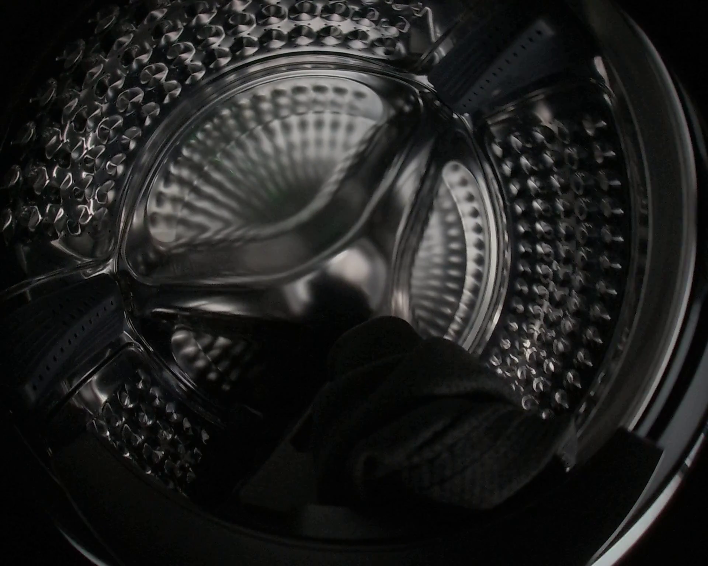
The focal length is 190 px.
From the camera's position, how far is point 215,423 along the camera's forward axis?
181mm

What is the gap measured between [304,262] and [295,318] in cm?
5.2

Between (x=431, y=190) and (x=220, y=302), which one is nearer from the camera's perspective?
(x=220, y=302)

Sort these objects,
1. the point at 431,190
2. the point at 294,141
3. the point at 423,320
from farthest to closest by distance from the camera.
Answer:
the point at 423,320, the point at 431,190, the point at 294,141

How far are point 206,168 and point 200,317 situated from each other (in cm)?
14.6

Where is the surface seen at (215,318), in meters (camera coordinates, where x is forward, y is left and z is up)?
(0.160, 0.134, -0.036)

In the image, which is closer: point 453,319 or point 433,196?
point 433,196

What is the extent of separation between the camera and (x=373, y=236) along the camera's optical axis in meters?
0.161

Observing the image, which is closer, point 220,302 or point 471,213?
point 220,302

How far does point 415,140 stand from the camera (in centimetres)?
17.1

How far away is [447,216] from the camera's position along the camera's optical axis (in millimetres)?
208

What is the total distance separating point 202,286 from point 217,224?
0.059 metres

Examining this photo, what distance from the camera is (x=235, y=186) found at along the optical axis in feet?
0.472

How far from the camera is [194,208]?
0.140m

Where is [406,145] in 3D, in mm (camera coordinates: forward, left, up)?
(167, -54, 140)

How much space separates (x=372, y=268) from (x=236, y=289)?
0.122m

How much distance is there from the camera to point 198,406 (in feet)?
0.586

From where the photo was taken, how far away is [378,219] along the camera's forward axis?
0.528ft

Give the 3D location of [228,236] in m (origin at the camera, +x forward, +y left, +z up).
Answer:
(0.146, 0.108, 0.040)

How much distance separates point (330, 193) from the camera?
0.500 feet

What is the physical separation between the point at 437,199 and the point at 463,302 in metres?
0.143

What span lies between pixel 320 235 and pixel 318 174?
5.9 cm

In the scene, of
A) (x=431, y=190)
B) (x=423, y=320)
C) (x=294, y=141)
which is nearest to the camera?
(x=294, y=141)
